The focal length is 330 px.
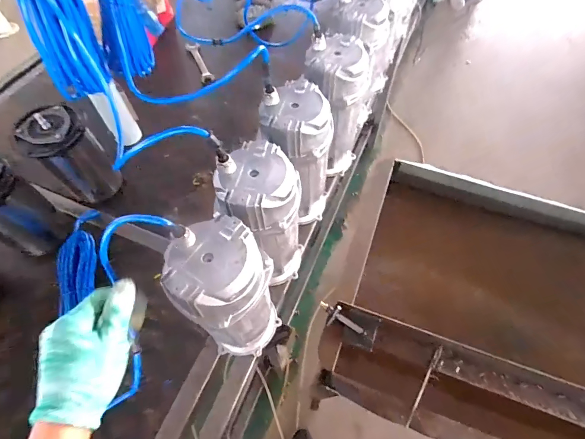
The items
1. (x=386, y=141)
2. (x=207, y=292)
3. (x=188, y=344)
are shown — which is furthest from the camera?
(x=386, y=141)

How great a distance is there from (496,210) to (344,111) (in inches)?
21.60

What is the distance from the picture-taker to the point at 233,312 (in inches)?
16.99

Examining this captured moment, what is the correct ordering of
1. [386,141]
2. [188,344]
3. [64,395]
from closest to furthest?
[64,395] → [188,344] → [386,141]

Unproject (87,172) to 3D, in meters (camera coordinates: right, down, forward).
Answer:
(-0.482, -0.109, 0.783)

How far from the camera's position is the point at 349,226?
1.665 metres

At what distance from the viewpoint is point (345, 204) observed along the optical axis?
177.3 cm

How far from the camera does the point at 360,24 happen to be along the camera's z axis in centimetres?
69.8

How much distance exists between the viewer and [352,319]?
2.126ft

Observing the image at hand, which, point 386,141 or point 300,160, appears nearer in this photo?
point 300,160

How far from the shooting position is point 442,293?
1043mm

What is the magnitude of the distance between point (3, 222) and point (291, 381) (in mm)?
1093

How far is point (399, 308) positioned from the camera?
1.089m

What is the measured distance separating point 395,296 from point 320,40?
31.50 inches

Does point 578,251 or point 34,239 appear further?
point 578,251

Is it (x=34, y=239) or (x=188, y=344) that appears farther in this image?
(x=34, y=239)

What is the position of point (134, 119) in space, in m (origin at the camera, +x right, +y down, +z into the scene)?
(-0.426, -0.270, 0.902)

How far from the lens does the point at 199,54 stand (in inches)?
44.09

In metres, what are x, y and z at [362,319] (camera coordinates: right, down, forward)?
(0.135, 0.193, 0.644)

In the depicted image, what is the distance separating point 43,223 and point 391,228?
903mm

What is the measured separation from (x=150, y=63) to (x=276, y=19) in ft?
2.314

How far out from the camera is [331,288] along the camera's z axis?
5.068ft

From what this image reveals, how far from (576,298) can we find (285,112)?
981mm
